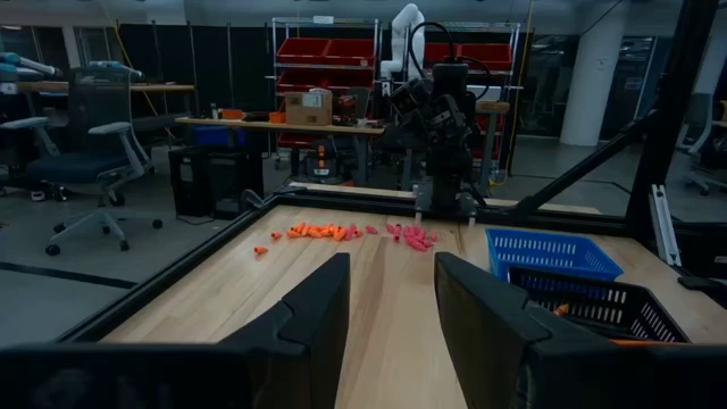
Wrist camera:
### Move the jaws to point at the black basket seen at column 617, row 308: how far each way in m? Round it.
Right: 0.29 m; down: 0.20 m.

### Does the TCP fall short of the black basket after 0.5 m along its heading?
No.

